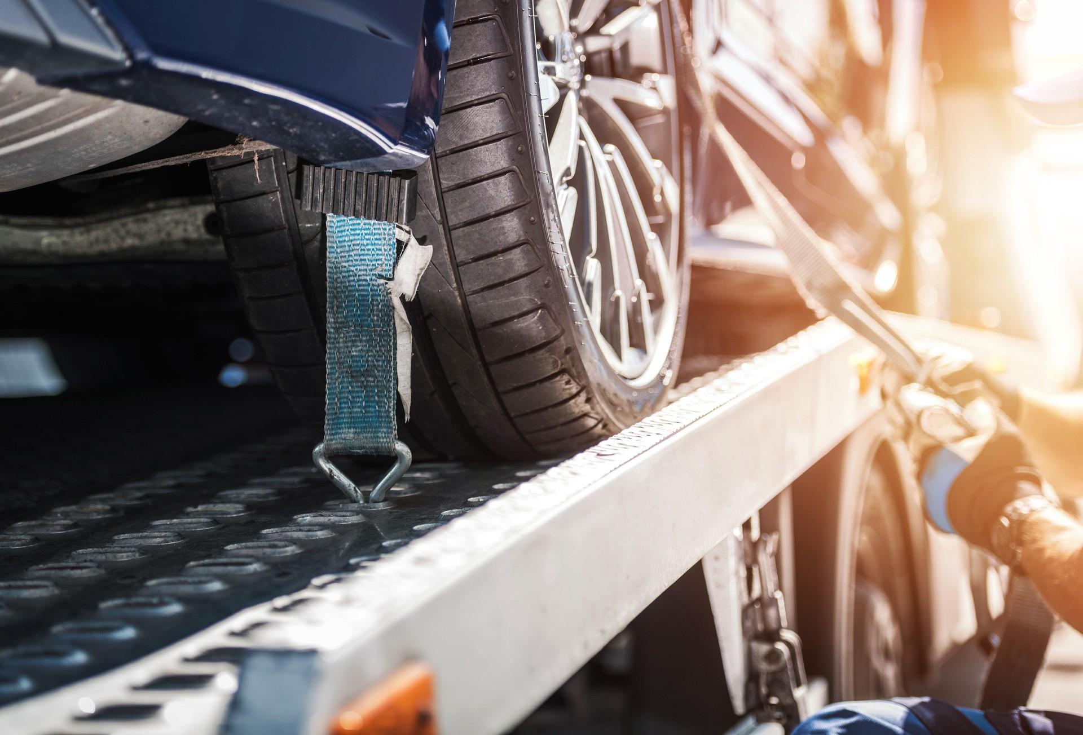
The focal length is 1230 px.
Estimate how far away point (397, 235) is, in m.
0.885
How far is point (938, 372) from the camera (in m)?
1.224
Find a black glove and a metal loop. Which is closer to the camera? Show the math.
Black glove: pixel (978, 479), depth ≈ 111.7 cm
Metal loop: pixel (350, 484), depth ≈ 89.4 cm
Depths: 89.4 < 111.7
Answer: metal loop
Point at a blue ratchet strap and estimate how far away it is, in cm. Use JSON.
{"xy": [360, 351], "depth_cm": 87.8}
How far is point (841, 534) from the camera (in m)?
1.276
